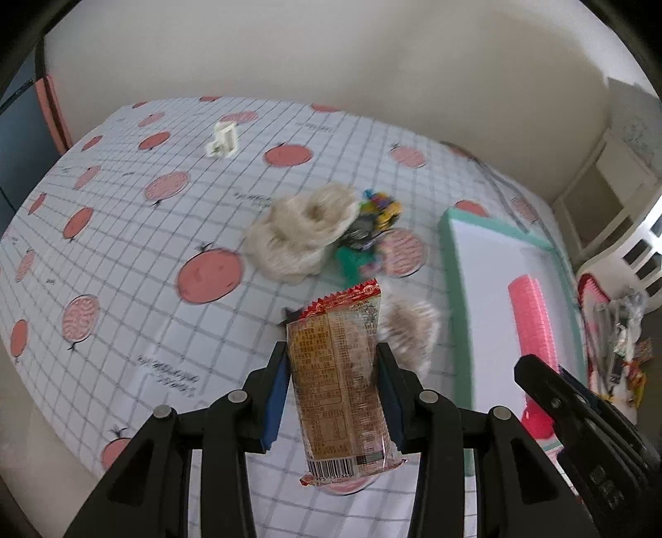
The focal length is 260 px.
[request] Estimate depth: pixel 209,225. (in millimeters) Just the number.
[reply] 268
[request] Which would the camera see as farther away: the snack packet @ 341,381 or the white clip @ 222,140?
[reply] white clip
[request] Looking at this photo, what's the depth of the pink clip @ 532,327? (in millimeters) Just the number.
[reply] 111
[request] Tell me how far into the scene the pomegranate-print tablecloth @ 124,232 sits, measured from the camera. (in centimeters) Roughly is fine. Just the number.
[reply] 25
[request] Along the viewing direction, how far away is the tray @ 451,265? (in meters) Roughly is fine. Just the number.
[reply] 0.26
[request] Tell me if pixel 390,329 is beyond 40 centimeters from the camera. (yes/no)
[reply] no
